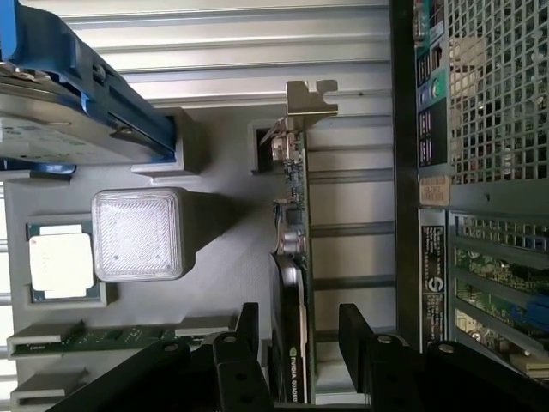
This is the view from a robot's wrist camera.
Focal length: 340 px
Input: Quick check: width of the white square block in cm? No need to be exact.
Output: 3
Input: Looking at this photo, is the loose memory stick or the gpu farther from where the picture was taken?
Output: loose memory stick
Input: Let me know the depth of the white square block. Report lengths in cm. No need to be exact.
Output: 10
Input: Based on this photo, what's the distance between the loose memory stick @ (x=95, y=339) and the white square block @ (x=138, y=234) in cm? No need to be exact.
Output: 17
